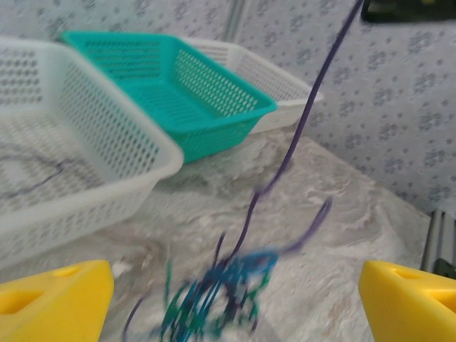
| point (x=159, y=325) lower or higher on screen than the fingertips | lower |
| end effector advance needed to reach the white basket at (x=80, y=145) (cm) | 32.5 |
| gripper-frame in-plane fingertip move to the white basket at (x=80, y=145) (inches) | 9.2 to the left / 2.9 down |
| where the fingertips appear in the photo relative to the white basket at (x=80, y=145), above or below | below |
